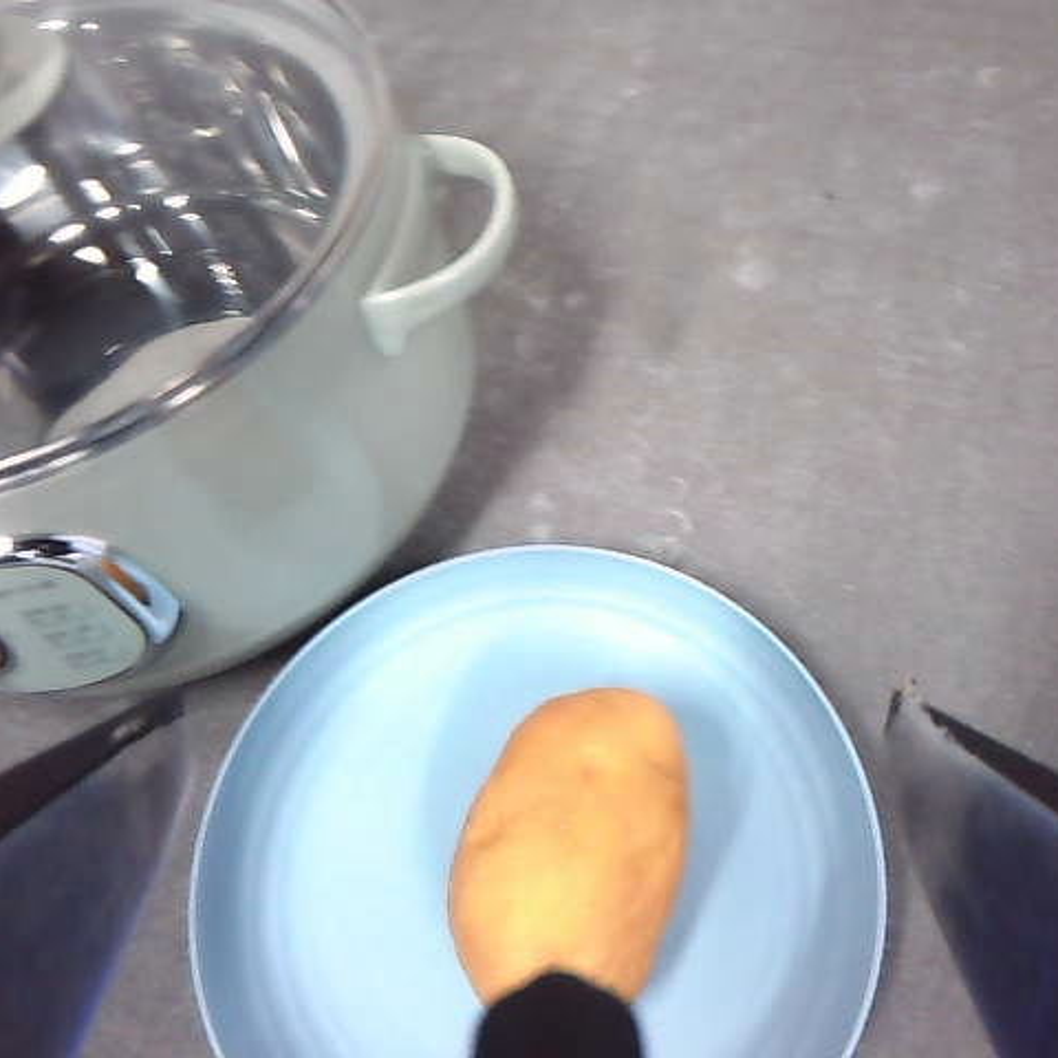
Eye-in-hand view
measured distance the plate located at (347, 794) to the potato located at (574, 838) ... 10.1cm.
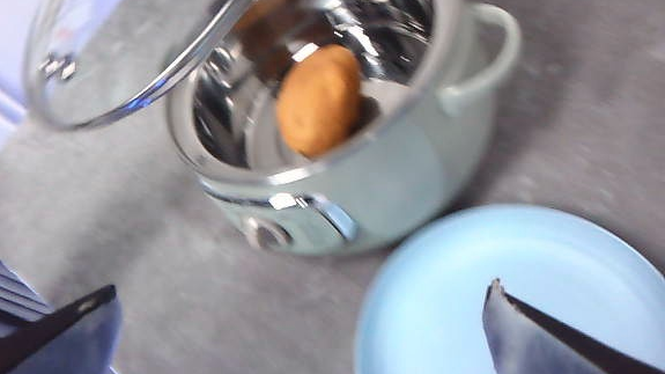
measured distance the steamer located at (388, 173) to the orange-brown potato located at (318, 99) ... 9.5cm.
